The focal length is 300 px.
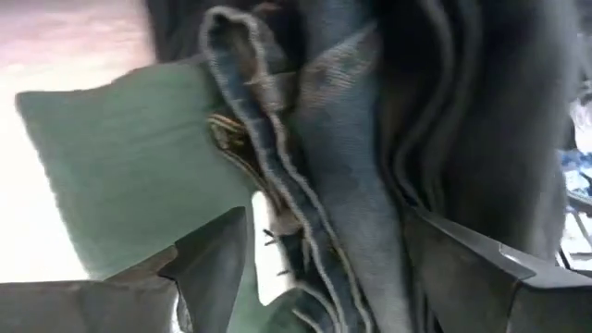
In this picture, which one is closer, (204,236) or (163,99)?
(204,236)

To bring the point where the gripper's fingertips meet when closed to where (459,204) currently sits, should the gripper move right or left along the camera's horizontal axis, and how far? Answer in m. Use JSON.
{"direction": "right", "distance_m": 0.043}

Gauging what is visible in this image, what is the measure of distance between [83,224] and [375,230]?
11.9 centimetres

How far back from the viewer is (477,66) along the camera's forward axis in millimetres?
91

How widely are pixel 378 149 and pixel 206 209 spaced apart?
0.079 meters

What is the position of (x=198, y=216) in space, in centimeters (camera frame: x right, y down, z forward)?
(-4.4, 2.1, 13.2)

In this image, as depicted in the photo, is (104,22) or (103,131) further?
(104,22)

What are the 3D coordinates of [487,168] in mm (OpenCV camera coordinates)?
(60, 0, 94)

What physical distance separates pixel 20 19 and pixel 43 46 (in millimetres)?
15

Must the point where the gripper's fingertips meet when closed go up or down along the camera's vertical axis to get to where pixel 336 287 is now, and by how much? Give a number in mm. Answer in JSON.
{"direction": "down", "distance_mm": 26}

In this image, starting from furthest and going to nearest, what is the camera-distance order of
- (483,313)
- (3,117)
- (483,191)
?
(3,117)
(483,191)
(483,313)

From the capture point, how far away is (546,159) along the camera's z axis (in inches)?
3.47

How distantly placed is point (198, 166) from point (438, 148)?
0.097 m

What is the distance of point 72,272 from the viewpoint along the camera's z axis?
142 millimetres

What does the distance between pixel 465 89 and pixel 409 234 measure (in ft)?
0.164

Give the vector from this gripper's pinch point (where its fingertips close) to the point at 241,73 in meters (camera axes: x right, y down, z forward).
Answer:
(-0.032, -0.056, 0.006)

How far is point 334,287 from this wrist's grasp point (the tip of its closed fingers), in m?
0.026

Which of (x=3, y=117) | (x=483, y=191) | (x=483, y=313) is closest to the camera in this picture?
(x=483, y=313)

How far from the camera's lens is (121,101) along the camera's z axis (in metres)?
0.128

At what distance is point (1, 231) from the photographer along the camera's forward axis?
132mm

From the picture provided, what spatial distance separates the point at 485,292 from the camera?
0.216ft

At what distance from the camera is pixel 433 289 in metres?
0.087

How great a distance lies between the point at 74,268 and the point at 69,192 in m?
0.043

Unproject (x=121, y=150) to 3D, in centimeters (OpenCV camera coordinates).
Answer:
(-7.6, -0.8, 12.7)

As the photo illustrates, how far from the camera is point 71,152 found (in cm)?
12.5

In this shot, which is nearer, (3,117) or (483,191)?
(483,191)

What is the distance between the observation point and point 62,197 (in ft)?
0.408
